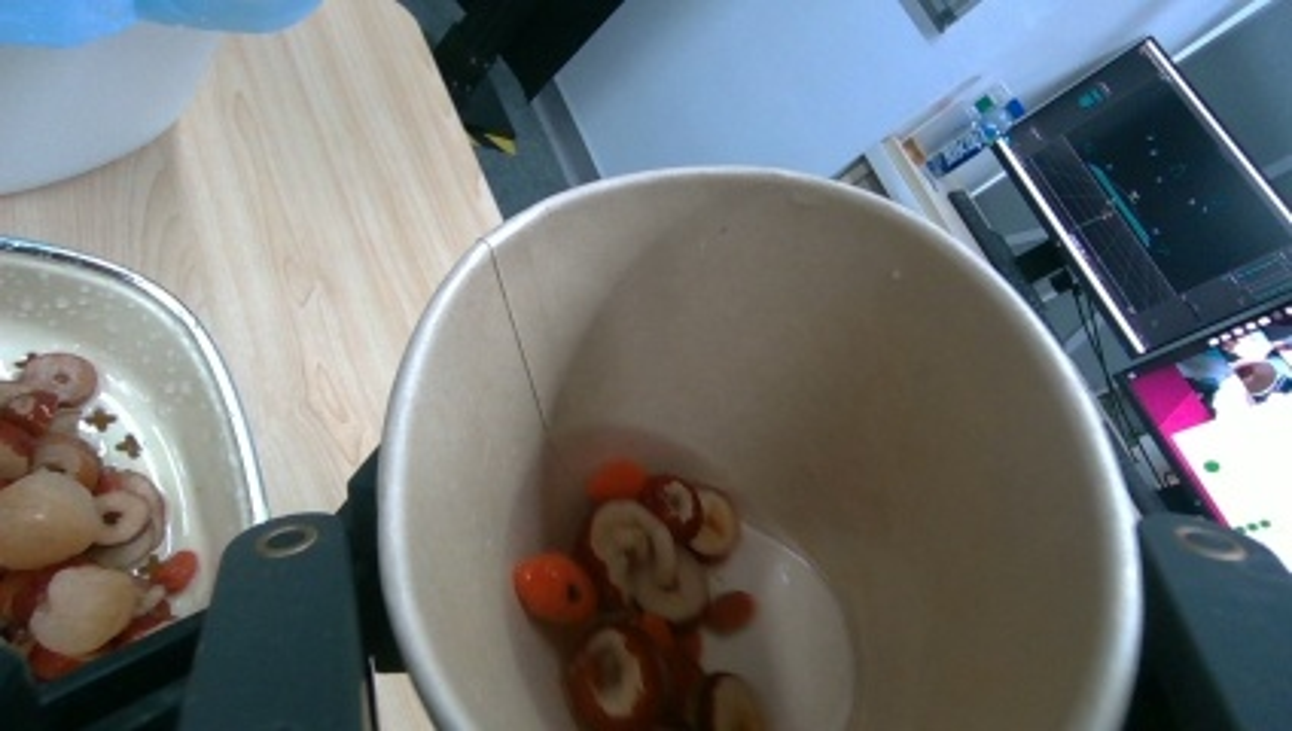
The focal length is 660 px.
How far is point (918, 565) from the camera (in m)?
0.096
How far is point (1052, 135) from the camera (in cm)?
151.8
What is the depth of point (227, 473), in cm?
19.0
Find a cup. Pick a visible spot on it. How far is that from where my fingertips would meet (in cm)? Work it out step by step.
Where the fingertips would meet: at (696, 403), depth: about 11.2 cm
Cup: at (763, 443), depth: about 13.2 cm
Forward = object depth - fingertip depth = 13.2 - 11.2 = 2.0 cm
Right of the fingertips: about 1.5 cm
Down from the fingertips: about 0.9 cm
Straight-line distance = sqrt(forward^2 + right^2 + down^2) = sqrt(2.0^2 + 1.5^2 + 0.9^2) = 2.7 cm
